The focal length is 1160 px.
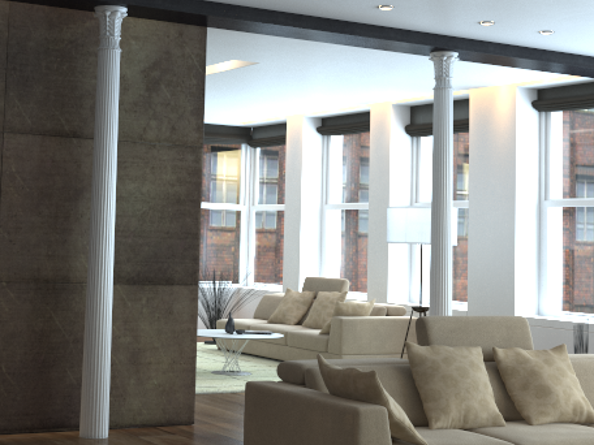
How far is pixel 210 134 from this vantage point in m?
16.5

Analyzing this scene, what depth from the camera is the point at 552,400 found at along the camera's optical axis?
6.55 meters

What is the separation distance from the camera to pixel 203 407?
9.28m

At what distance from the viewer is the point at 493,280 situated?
40.2ft

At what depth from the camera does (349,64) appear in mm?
10733

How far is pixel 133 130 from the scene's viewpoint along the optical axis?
8.13 metres

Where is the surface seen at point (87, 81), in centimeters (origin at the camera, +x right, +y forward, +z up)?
(-146, 793, 98)

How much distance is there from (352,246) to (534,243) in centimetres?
321

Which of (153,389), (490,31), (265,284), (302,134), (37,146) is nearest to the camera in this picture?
(37,146)

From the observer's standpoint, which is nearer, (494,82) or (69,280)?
(69,280)

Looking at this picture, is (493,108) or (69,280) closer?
(69,280)

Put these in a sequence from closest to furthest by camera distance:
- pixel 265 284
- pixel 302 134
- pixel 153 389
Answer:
pixel 153 389, pixel 302 134, pixel 265 284

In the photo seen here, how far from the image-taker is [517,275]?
1201 cm

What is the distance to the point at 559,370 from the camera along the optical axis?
22.1 ft

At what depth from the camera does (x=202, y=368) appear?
11.9 m

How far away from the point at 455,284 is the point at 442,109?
4247 millimetres

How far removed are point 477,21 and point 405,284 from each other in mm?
5694

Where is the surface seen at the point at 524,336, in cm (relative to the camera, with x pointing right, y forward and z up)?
(131, 695, -65)

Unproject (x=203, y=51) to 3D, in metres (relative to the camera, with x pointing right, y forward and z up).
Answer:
(-0.68, 8.44, 1.26)

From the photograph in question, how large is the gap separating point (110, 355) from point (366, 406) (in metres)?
2.77

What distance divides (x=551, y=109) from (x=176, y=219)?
514 cm

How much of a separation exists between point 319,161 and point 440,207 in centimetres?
618

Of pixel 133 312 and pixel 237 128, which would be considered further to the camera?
pixel 237 128
